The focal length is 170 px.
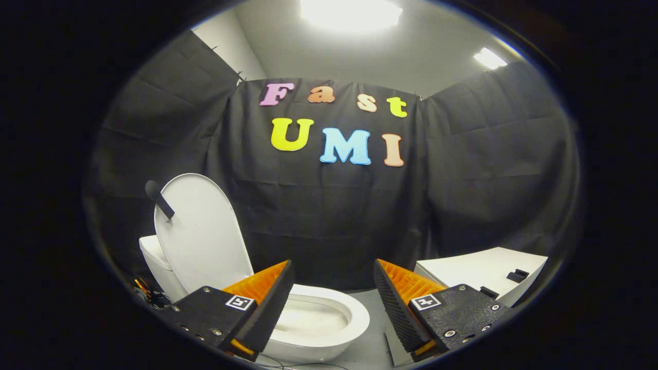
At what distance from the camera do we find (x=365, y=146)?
1.237 m

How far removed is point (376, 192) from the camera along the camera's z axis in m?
1.203

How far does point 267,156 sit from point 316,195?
1.560ft

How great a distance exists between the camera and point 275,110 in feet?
3.896

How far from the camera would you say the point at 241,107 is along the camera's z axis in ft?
3.684

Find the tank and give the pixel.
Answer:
[154, 259]

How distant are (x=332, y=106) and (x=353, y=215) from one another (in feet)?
3.427

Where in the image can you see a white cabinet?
(483, 270)

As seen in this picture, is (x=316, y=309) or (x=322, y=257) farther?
(x=322, y=257)

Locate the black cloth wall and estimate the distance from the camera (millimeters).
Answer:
(329, 226), 1115 millimeters

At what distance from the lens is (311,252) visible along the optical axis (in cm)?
107.6

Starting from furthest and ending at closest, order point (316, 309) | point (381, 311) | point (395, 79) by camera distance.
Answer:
1. point (395, 79)
2. point (381, 311)
3. point (316, 309)

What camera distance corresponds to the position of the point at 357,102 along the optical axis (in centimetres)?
130.5

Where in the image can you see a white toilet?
(318,321)

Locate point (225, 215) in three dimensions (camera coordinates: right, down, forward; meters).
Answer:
(-0.372, 0.091, 0.484)

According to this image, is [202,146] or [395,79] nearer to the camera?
[202,146]

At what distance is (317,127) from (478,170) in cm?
123.8

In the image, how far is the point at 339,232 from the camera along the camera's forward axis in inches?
44.20

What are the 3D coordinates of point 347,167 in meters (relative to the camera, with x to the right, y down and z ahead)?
(0.093, -0.197, 1.191)

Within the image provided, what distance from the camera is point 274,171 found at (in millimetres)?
1107

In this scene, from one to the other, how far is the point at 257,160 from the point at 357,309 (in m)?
1.152

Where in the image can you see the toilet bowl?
[354,321]
